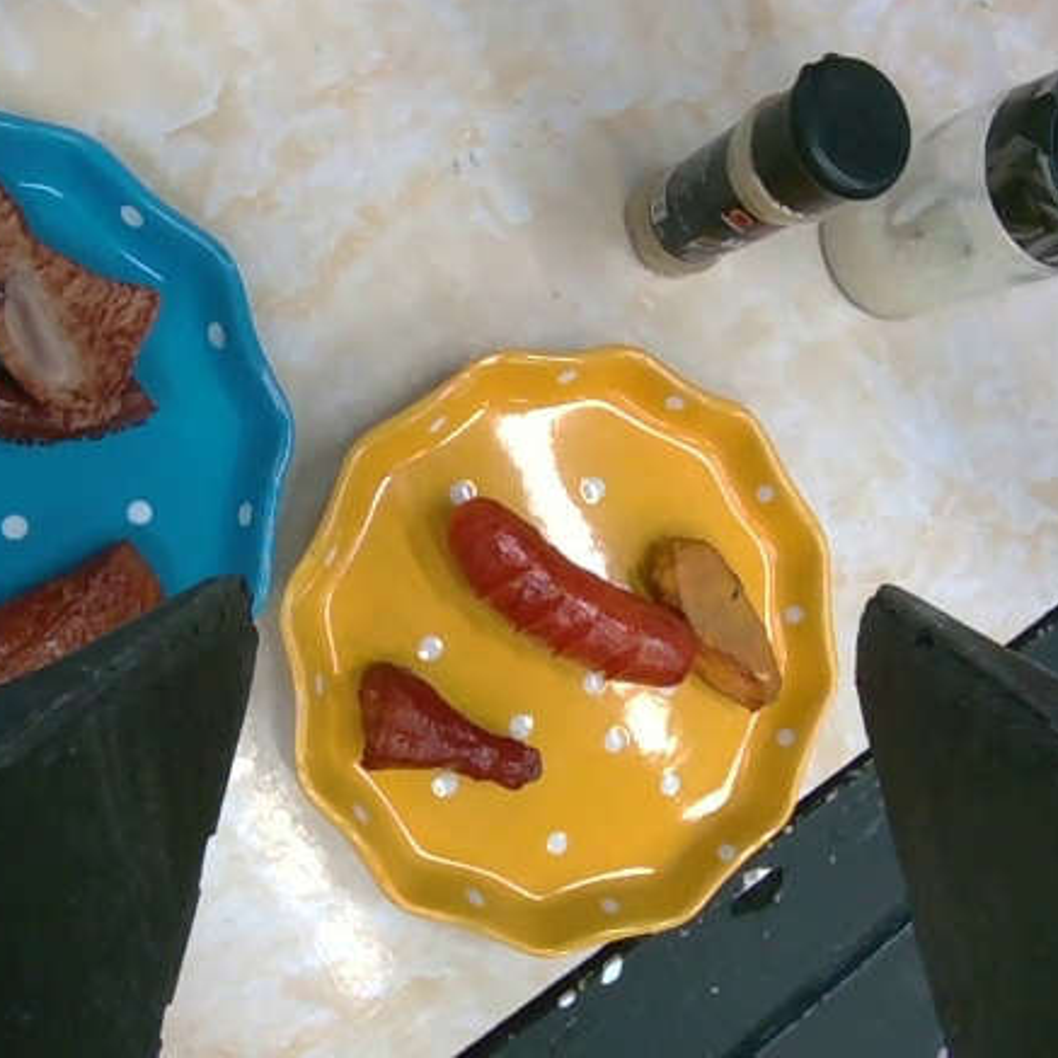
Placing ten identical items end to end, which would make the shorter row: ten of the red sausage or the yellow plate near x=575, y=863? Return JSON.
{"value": "the red sausage"}
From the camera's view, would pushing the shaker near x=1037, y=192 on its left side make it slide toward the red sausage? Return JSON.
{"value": "no"}
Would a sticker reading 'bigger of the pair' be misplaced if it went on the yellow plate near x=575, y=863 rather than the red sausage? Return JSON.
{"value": "no"}
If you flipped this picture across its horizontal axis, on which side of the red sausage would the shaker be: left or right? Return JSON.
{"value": "right"}
